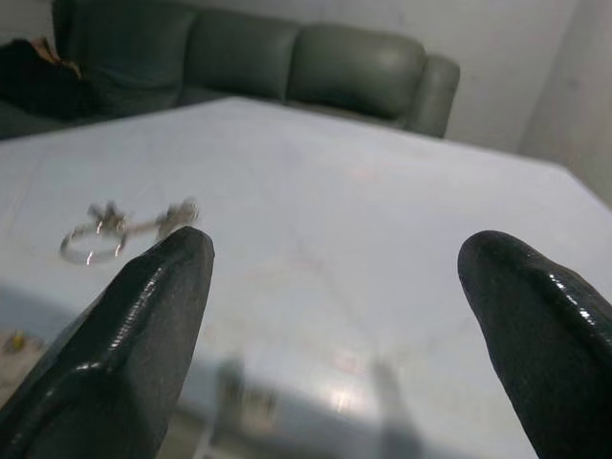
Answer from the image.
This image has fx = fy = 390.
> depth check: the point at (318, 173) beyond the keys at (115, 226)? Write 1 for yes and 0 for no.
1
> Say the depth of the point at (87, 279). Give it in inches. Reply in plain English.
Along the camera's viewing axis, the point at (87, 279) is 9.7 inches out.
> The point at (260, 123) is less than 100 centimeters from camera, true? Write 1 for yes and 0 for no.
1
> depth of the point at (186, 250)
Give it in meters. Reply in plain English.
The range from the camera to the point at (186, 250) is 0.085 meters.
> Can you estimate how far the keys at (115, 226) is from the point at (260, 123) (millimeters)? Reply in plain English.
The straight-line distance between the point at (260, 123) and the keys at (115, 226) is 494 millimeters.
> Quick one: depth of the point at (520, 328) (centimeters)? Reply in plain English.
The camera sees the point at (520, 328) at a depth of 7.6 centimeters.
